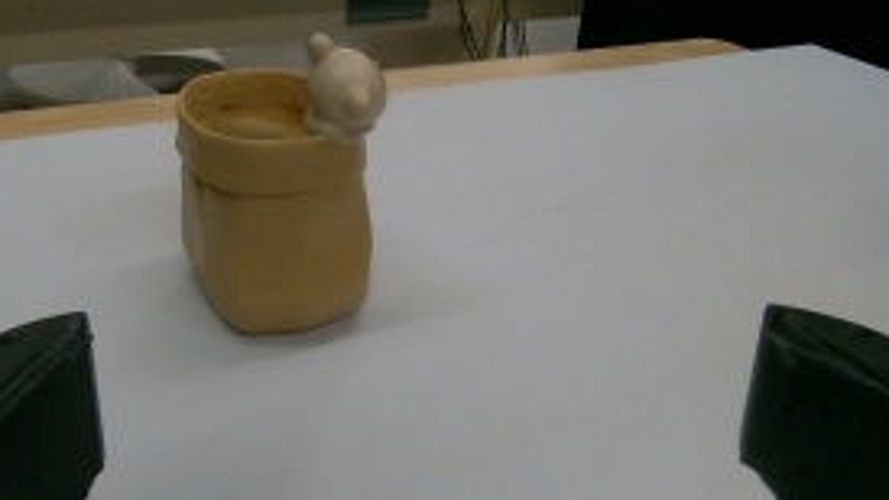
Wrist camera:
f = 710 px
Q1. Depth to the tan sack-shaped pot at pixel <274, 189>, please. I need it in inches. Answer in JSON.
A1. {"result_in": 9.4}

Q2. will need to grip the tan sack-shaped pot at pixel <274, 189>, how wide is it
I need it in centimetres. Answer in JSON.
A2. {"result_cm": 6.9}

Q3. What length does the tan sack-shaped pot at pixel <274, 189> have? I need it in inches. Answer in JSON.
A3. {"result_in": 4.2}

